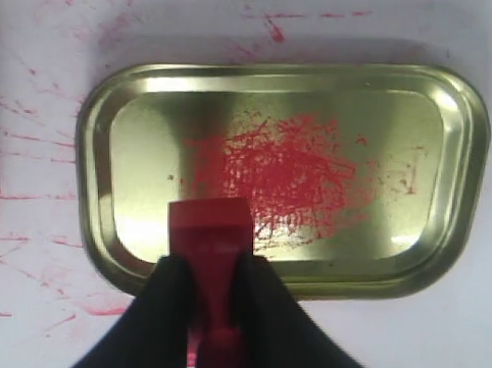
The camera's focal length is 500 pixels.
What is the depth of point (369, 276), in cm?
19.1
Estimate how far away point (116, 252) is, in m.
0.183
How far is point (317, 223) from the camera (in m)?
0.185
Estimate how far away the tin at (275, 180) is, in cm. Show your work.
Physical size ~ 14.1 cm
Opposite edges: (78, 180), (480, 182)
Size in the image = sqrt((480 - 78)**2 + (182 - 180)**2) = 402 px
Depth = focal length * physical size / size in the image = 500 * 14.1 / 402 = 17.5 cm
